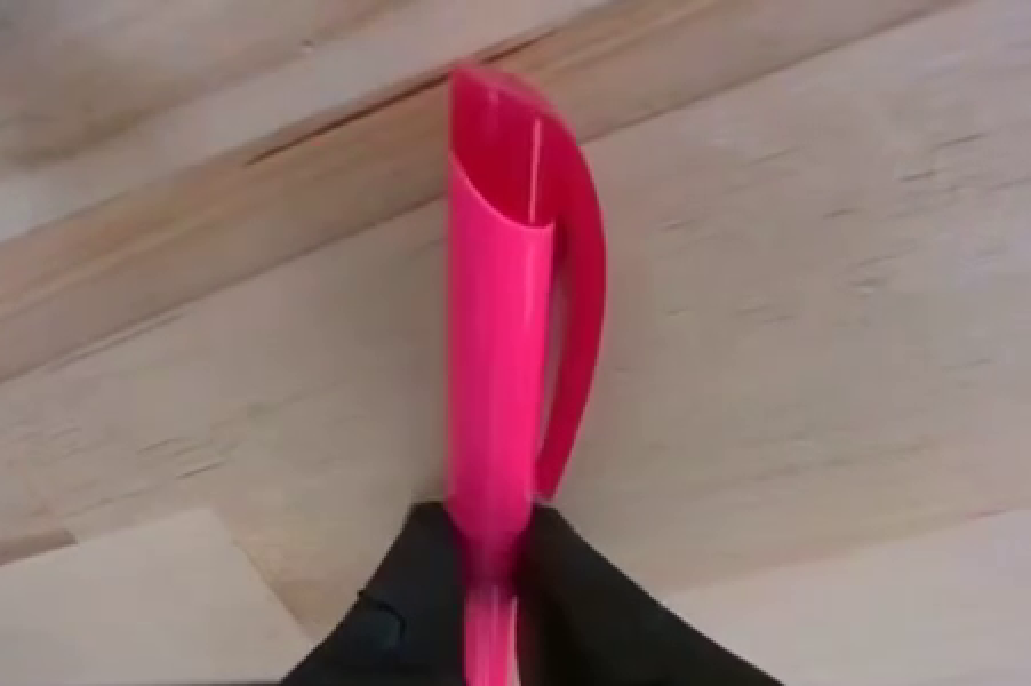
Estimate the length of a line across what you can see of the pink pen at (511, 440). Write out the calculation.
Physical size ≈ 1.6 cm
Opposite edges: (449, 440), (572, 440)
Apparent size = 572 - 449 = 123 px
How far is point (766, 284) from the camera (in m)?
0.082
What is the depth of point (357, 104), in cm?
7.0
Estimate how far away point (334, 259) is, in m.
0.079
